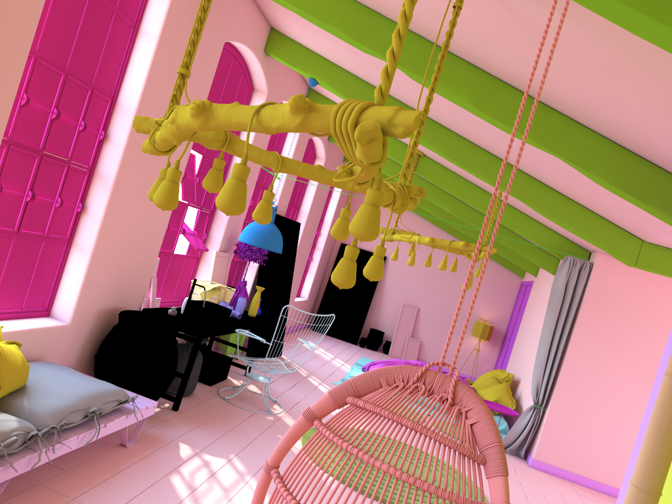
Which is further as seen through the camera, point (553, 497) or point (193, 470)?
point (553, 497)

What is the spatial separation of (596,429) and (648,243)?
2.83m

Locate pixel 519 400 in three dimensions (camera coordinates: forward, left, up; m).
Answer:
(9.56, -3.01, -2.33)

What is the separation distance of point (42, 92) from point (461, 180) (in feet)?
18.7

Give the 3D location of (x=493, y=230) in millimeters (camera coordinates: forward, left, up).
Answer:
(10035, -2710, 484)

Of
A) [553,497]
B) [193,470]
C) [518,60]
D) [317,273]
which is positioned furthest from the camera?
[317,273]

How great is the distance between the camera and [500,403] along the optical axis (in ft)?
30.2

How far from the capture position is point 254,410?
248 inches

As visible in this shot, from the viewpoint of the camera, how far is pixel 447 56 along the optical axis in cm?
426

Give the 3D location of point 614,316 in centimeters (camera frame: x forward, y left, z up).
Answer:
(746, -357, -74)

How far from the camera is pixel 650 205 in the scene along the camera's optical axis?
398 centimetres

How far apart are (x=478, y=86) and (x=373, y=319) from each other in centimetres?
1016

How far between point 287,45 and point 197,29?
12.6 feet

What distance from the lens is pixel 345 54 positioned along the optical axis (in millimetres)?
5923

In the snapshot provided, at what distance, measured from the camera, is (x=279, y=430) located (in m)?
5.90

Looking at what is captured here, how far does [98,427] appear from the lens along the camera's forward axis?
12.7 ft

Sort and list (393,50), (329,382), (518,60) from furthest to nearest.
1. (329,382)
2. (518,60)
3. (393,50)

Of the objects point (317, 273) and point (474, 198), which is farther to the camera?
point (317, 273)

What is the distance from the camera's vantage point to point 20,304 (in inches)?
170

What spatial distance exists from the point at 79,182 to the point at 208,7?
2185 millimetres

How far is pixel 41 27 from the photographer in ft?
12.2

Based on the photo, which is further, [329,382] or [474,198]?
[329,382]

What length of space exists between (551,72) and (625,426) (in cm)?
551
